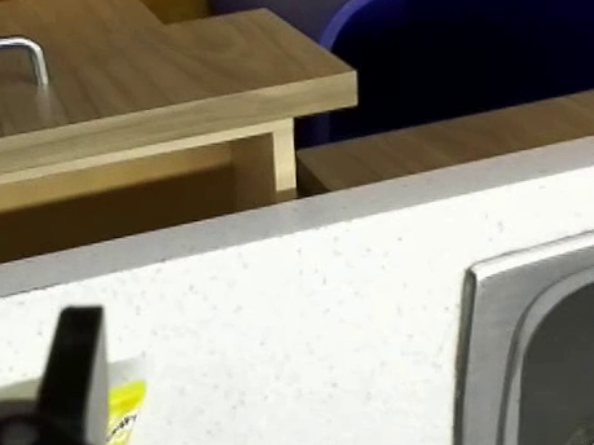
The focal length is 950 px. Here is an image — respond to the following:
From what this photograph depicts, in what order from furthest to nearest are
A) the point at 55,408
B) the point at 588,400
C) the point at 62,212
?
1. the point at 588,400
2. the point at 62,212
3. the point at 55,408

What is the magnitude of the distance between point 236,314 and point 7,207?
0.616ft

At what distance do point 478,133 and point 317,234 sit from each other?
204mm

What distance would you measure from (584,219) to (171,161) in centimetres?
25.6

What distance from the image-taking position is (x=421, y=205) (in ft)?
1.72

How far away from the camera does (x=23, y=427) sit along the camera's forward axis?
113 millimetres

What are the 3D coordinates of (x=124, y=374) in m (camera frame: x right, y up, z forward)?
(-0.092, -0.082, 0.499)

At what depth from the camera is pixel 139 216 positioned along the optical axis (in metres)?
0.63

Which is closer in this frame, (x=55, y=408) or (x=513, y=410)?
(x=55, y=408)

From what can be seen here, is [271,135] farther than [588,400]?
No

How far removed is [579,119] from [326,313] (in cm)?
24.3

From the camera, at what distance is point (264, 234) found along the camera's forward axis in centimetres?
50.0

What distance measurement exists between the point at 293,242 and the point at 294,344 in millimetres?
66

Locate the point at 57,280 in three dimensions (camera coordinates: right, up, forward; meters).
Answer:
(-0.121, -0.029, 0.468)

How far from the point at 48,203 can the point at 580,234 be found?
12.90 inches

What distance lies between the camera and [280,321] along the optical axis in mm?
522

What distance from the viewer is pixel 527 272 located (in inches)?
22.44

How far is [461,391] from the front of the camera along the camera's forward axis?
595 mm

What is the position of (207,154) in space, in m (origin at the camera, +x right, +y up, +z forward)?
(-0.060, 0.045, 0.626)

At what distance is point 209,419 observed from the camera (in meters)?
0.53

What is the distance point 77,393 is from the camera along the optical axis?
4.93 inches

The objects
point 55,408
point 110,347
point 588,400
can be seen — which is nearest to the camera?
point 55,408

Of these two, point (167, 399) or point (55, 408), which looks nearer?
point (55, 408)
